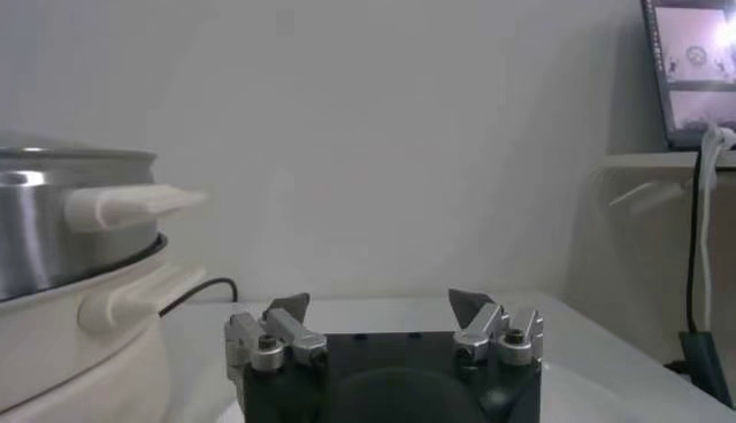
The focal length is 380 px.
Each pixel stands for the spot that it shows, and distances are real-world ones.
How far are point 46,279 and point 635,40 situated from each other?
85.9 cm

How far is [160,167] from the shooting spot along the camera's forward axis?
1.850 ft

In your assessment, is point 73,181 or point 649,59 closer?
point 73,181

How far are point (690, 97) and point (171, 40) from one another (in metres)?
0.795

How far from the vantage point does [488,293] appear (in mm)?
673

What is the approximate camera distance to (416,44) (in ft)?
1.959

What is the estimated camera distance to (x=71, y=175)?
0.217 metres

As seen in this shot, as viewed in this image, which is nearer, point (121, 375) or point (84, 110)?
point (121, 375)

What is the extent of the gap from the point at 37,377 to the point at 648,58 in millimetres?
900

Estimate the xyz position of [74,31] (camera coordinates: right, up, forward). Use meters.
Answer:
(-0.409, 0.257, 0.517)

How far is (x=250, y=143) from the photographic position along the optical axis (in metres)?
0.578

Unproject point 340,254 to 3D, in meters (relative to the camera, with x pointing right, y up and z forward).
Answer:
(-0.049, -0.060, 0.628)

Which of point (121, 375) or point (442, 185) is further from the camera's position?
point (442, 185)

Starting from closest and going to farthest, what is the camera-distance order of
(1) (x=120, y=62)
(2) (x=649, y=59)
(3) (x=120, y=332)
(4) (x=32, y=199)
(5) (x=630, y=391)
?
(4) (x=32, y=199)
(3) (x=120, y=332)
(5) (x=630, y=391)
(1) (x=120, y=62)
(2) (x=649, y=59)

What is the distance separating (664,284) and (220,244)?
0.779m

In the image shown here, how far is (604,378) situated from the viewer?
0.389 metres

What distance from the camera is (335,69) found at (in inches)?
22.92

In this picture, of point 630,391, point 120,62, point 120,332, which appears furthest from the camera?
point 120,62

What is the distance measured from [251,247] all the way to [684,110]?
0.716m

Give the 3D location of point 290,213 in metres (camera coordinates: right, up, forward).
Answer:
(-0.128, 0.008, 0.604)

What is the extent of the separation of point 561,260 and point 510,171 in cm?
19.9

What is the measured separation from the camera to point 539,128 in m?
0.653

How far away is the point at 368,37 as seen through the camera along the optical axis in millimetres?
583
